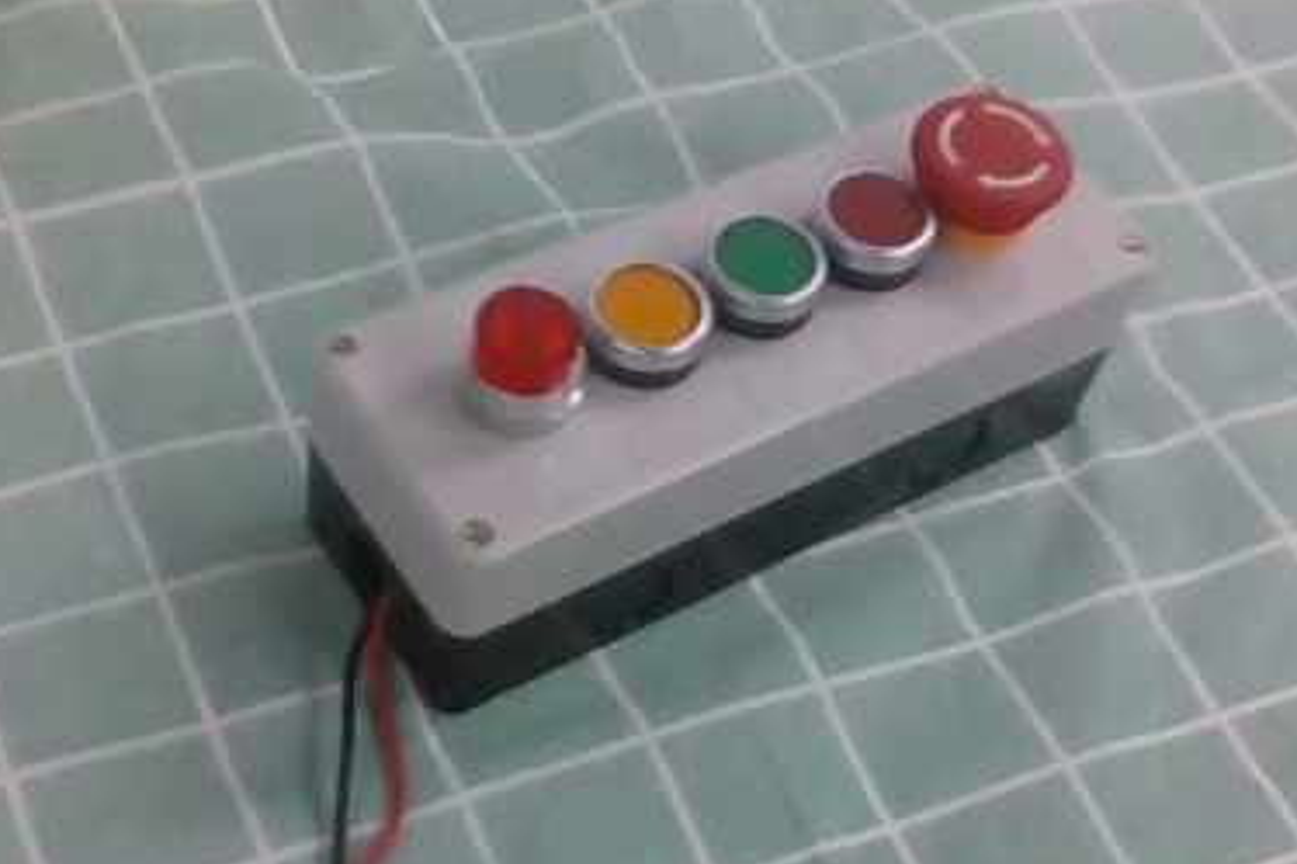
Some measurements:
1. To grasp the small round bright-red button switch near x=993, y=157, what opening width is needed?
Roughly 1.4 inches.
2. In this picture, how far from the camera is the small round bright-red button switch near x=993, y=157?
Roughly 19.6 inches.
